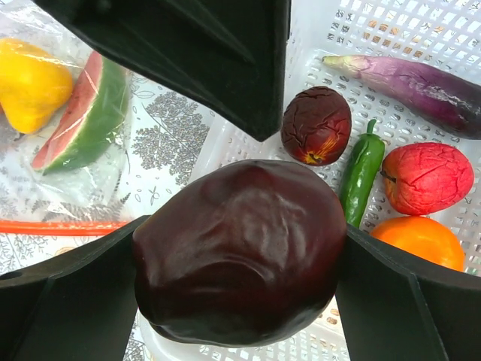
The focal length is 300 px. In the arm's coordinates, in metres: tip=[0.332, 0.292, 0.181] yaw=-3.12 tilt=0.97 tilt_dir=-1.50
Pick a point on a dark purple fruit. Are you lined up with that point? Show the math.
Dark purple fruit: pixel (237, 256)
Going straight down, the gripper lands at: (238, 221)
Error right in the image ≈ 0.005 m
Error up in the image ≈ -0.009 m
Image right, in the arm's axes = (cos(yaw), sin(yaw)) = (cos(-3.12), sin(-3.12)) = (-1.000, -0.022)
Image up, in the arm's axes = (-sin(yaw), cos(yaw)) = (0.022, -1.000)
Move = error right × image right + error up × image up = 0.005 × (-1.000, -0.022) + (-0.009) × (0.022, -1.000) = (-0.005, 0.009) m
Goal = tip + move = (0.332, 0.292) + (-0.005, 0.009) = (0.327, 0.301) m
Distance to move = √((-0.005)² + 0.009²) = 0.010 m
Lined up (within 0.02 m)? 0.010 < 0.02, so yes
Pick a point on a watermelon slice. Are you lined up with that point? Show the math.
Watermelon slice: pixel (94, 116)
Going straight down, the gripper lands at: (238, 221)
Error right in the image ≈ -0.153 m
Error up in the image ≈ 0.099 m
Image right, in the arm's axes = (cos(yaw), sin(yaw)) = (cos(-3.12), sin(-3.12)) = (-1.000, -0.022)
Image up, in the arm's axes = (-sin(yaw), cos(yaw)) = (0.022, -1.000)
Move = error right × image right + error up × image up = -0.153 × (-1.000, -0.022) + 0.099 × (0.022, -1.000) = (0.155, -0.096) m
Goal = tip + move = (0.332, 0.292) + (0.155, -0.096) = (0.487, 0.196) m
Distance to move = √(0.155² + (-0.096)²) = 0.182 m
Lined up (within 0.02 m)? 0.182 ≥ 0.02, so no
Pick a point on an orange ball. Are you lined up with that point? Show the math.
Orange ball: pixel (419, 236)
Going straight down, the gripper lands at: (238, 221)
Error right in the image ≈ 0.143 m
Error up in the image ≈ -0.016 m
Image right, in the arm's axes = (cos(yaw), sin(yaw)) = (cos(-3.12), sin(-3.12)) = (-1.000, -0.022)
Image up, in the arm's axes = (-sin(yaw), cos(yaw)) = (0.022, -1.000)
Move = error right × image right + error up × image up = 0.143 × (-1.000, -0.022) + (-0.016) × (0.022, -1.000) = (-0.143, 0.013) m
Goal = tip + move = (0.332, 0.292) + (-0.143, 0.013) = (0.189, 0.305) m
Distance to move = √((-0.143)² + 0.013²) = 0.144 m
Lined up (within 0.02 m)? 0.144 ≥ 0.02, so no
